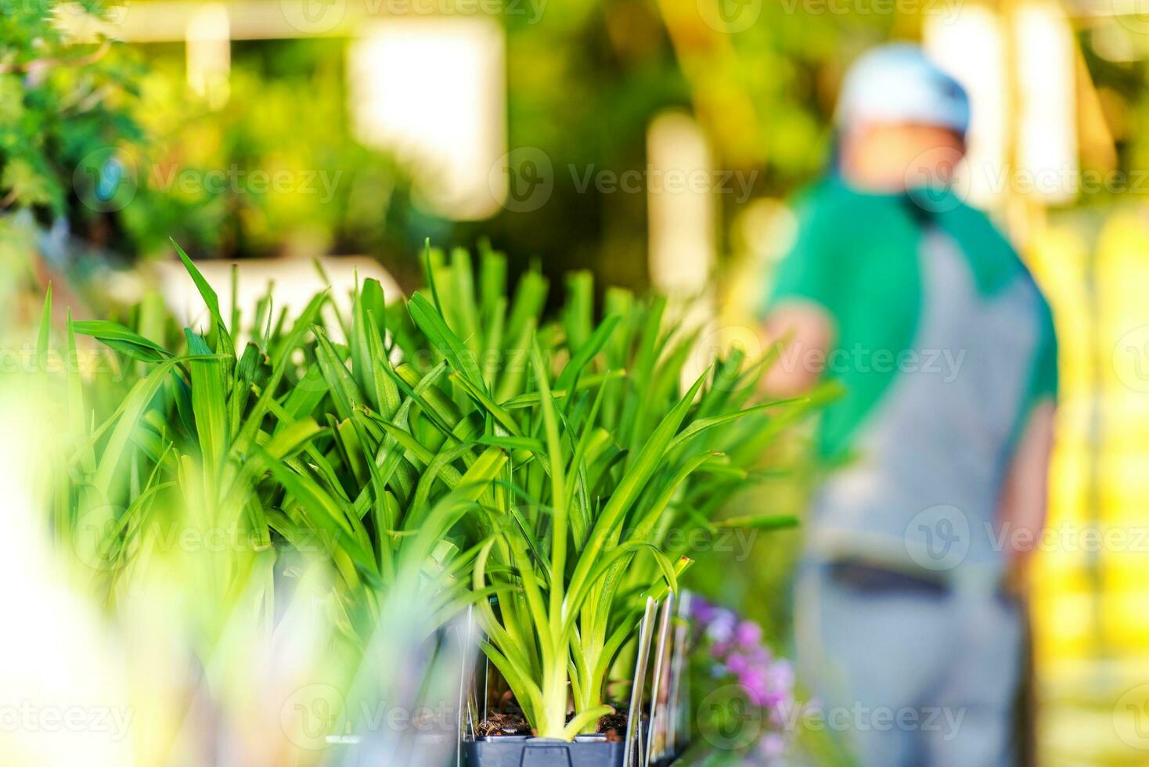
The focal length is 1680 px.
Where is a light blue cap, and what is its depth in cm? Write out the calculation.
Location: (902, 91)
Edge pixels: (842, 83), (969, 101)
Apparent size = sqrt((969 - 842)**2 + (101 - 83)**2) = 128 px
True size ~ 21.0 cm
Depth = focal length * true size / apparent size = 1680 * 21.0 / 128 = 275.6 cm
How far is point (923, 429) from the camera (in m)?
2.696
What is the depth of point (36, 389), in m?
1.485
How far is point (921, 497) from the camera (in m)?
2.681
